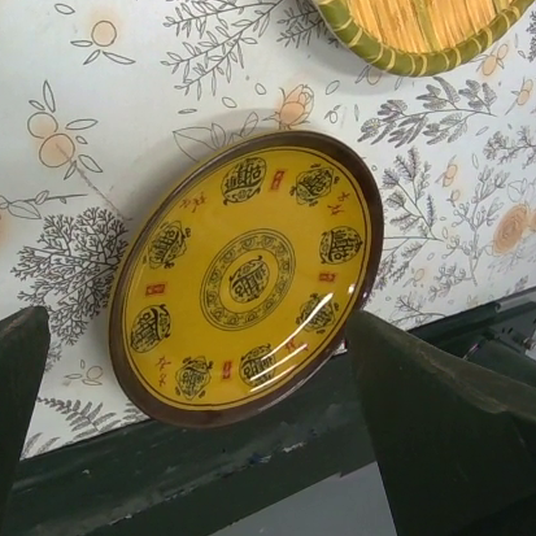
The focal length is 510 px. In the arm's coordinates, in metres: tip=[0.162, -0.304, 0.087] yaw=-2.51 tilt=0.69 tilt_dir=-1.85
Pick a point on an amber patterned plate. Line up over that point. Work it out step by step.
Amber patterned plate: at (244, 275)
Spot straight below the gripper: (102, 238)
Error right in the picture ≈ 0.067 m
Error up in the picture ≈ -0.033 m
Picture right, in the arm's axes = (cos(yaw), sin(yaw)) = (cos(-2.51), sin(-2.51)) = (-0.807, -0.590)
Picture up, in the arm's axes = (-sin(yaw), cos(yaw)) = (0.590, -0.807)
Move = error right · picture right + error up · picture up = 0.067 · (-0.807, -0.590) + (-0.033) · (0.590, -0.807) = (-0.074, -0.013) m
Target = tip + move = (0.162, -0.304) + (-0.074, -0.013) = (0.088, -0.317) m
Length of the move = √((-0.074)² + (-0.013)²) = 0.075 m
Lined up before moving (within 0.02 m)? 0.075 ≥ 0.02, so no
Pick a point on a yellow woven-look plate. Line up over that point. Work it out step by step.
Yellow woven-look plate: at (417, 9)
Spot straight below the gripper: (102, 238)
Error right in the picture ≈ 0.137 m
Error up in the picture ≈ 0.082 m
Picture right, in the arm's axes = (cos(yaw), sin(yaw)) = (cos(-2.51), sin(-2.51)) = (-0.807, -0.590)
Picture up, in the arm's axes = (-sin(yaw), cos(yaw)) = (0.590, -0.807)
Move = error right · picture right + error up · picture up = 0.137 · (-0.807, -0.590) + 0.082 · (0.590, -0.807) = (-0.062, -0.147) m
Target = tip + move = (0.162, -0.304) + (-0.062, -0.147) = (0.100, -0.451) m
Length of the move = √((-0.062)² + (-0.147)²) = 0.160 m
Lined up before moving (within 0.02 m)? 0.160 ≥ 0.02, so no
